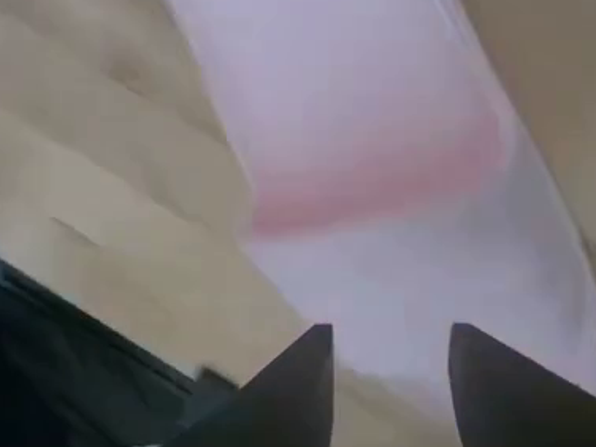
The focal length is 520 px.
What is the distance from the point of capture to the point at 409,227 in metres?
0.206

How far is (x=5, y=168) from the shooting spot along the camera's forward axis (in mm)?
282

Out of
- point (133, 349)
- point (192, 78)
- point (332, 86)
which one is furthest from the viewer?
point (133, 349)

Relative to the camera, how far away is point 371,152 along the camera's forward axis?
0.642 ft

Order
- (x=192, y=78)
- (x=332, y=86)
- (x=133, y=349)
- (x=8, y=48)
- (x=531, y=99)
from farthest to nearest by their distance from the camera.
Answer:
1. (x=133, y=349)
2. (x=8, y=48)
3. (x=192, y=78)
4. (x=332, y=86)
5. (x=531, y=99)

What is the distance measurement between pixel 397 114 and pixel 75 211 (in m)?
0.180

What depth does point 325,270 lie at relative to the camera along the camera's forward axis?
0.234 m

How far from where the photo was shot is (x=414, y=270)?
0.708 ft

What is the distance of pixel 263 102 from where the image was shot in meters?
0.203

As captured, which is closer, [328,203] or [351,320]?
[328,203]

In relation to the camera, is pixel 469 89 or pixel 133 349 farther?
pixel 133 349

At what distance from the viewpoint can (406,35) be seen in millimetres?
170

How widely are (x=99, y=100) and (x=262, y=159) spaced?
0.080 metres

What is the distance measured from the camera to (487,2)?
6.12 inches

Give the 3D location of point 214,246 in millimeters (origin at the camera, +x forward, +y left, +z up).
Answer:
(255, 40, -12)

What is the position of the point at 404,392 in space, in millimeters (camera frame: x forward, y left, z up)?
(257, -56, -88)

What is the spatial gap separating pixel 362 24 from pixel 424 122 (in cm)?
3.9

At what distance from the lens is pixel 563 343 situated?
20.6cm

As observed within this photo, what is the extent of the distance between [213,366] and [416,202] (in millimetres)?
168

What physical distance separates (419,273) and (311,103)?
8.4 centimetres

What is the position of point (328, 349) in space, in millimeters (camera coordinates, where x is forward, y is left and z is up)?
(92, -6, -23)

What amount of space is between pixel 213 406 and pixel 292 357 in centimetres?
25.0
